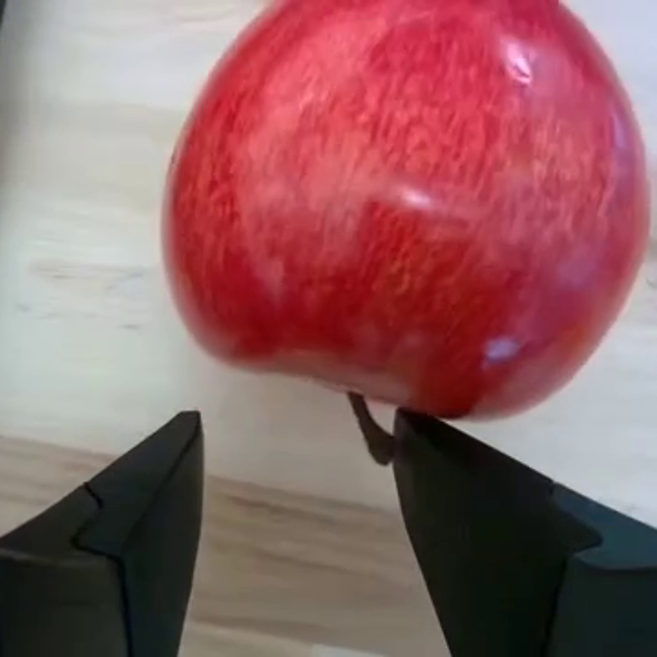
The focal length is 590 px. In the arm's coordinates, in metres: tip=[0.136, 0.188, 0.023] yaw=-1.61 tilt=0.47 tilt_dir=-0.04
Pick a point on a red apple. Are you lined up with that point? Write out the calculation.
Red apple: pixel (411, 192)
Spot straight below the gripper: (284, 430)
Offset right in the image: about 0.012 m
Offset up in the image: about 0.032 m
Image right, in the arm's axes = (cos(yaw), sin(yaw)) = (cos(-1.61), sin(-1.61)) = (-0.039, -0.999)
Image up, in the arm's axes = (-sin(yaw), cos(yaw)) = (0.999, -0.039)
Move = offset right * image right + offset up * image up = 0.012 * (-0.039, -0.999) + 0.032 * (0.999, -0.039) = (0.032, -0.013) m
New position = tip + move = (0.136, 0.188) + (0.032, -0.013) = (0.168, 0.175) m
Distance to move = sqrt(0.032^2 + (-0.013)^2) = 0.035 m
Lined up (within 0.02 m)? 0.035 >= 0.02, so no
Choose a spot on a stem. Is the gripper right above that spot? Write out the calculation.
Stem: pixel (371, 429)
Spot straight below the gripper: (284, 430)
Offset right in the image: about 0.021 m
Offset up in the image: about 0.000 m
Image right, in the arm's axes = (cos(yaw), sin(yaw)) = (cos(-1.61), sin(-1.61)) = (-0.039, -0.999)
Image up, in the arm's axes = (-sin(yaw), cos(yaw)) = (0.999, -0.039)
Move = offset right * image right + offset up * image up = 0.021 * (-0.039, -0.999) + 0.000 * (0.999, -0.039) = (-0.001, -0.021) m
New position = tip + move = (0.136, 0.188) + (-0.001, -0.021) = (0.135, 0.167) m
Distance to move = sqrt((-0.001)^2 + (-0.021)^2) = 0.021 m
Lined up (within 0.02 m)? 0.021 >= 0.02, so no
